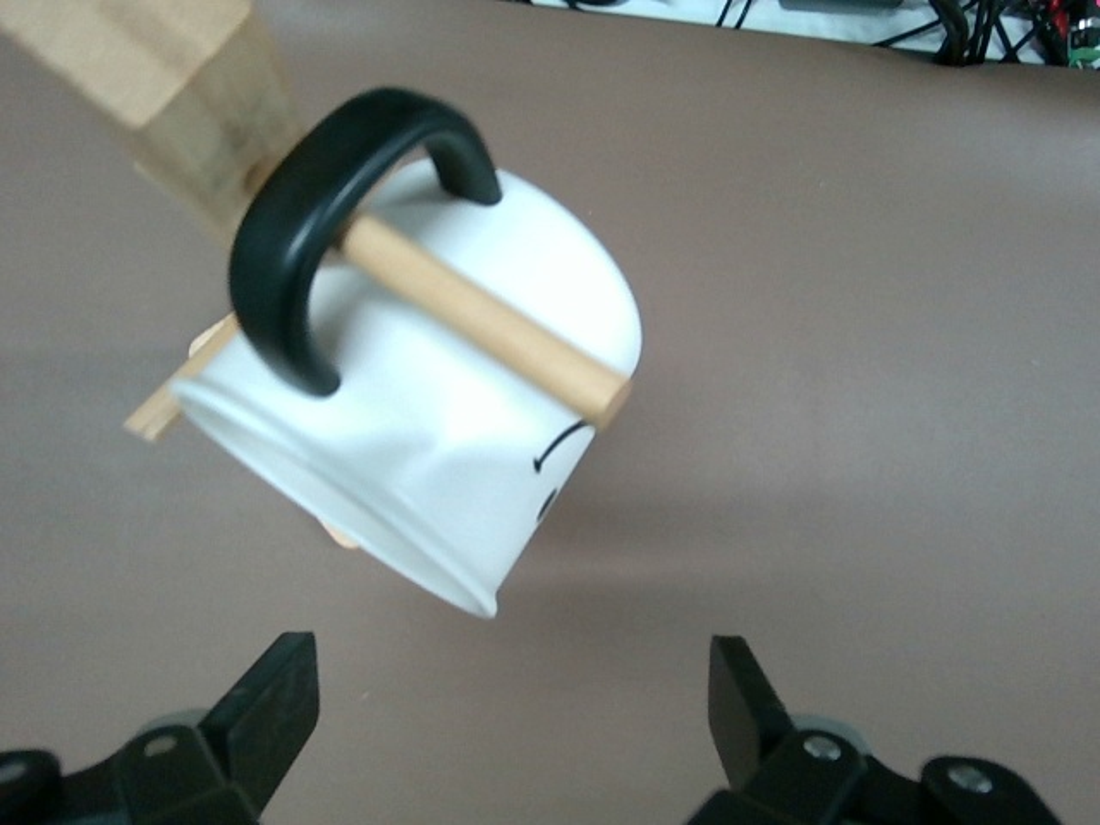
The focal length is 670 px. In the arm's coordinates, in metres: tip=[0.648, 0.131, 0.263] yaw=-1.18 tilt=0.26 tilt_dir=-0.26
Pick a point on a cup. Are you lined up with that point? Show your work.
Cup: at (430, 413)
Going straight down, the gripper lands at: (475, 567)
Gap right in the image: about -0.019 m
Gap up in the image: about 0.061 m
Image right, in the arm's axes = (cos(yaw), sin(yaw)) = (cos(-1.18), sin(-1.18)) = (0.381, -0.925)
Image up, in the arm's axes = (-sin(yaw), cos(yaw)) = (0.925, 0.381)
Move = gap right * image right + gap up * image up = -0.019 * (0.381, -0.925) + 0.061 * (0.925, 0.381) = (0.049, 0.041) m
Goal = tip + move = (0.648, 0.131) + (0.049, 0.041) = (0.697, 0.172) m
Length of the move = sqrt(0.049^2 + 0.041^2) = 0.064 m
Lined up (within 0.02 m)? 0.064 >= 0.02, so no
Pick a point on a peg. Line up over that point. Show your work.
Peg: at (487, 323)
Going straight down, the gripper lands at: (475, 567)
Gap right in the image: about -0.009 m
Gap up in the image: about 0.071 m
Image right, in the arm's axes = (cos(yaw), sin(yaw)) = (cos(-1.18), sin(-1.18)) = (0.381, -0.925)
Image up, in the arm's axes = (-sin(yaw), cos(yaw)) = (0.925, 0.381)
Move = gap right * image right + gap up * image up = -0.009 * (0.381, -0.925) + 0.071 * (0.925, 0.381) = (0.062, 0.035) m
Goal = tip + move = (0.648, 0.131) + (0.062, 0.035) = (0.710, 0.166) m
Length of the move = sqrt(0.062^2 + 0.035^2) = 0.071 m
Already lined up (within 0.02 m)? 0.071 >= 0.02, so no
